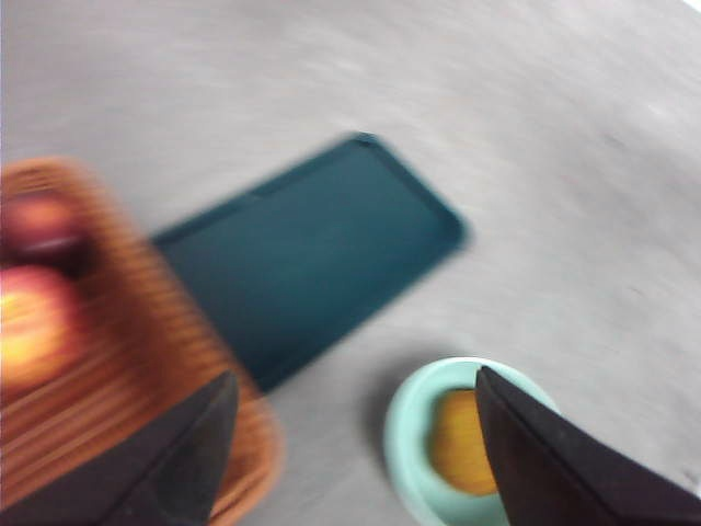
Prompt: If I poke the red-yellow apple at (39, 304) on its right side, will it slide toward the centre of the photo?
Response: no

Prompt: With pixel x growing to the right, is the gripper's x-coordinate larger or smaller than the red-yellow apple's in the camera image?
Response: larger

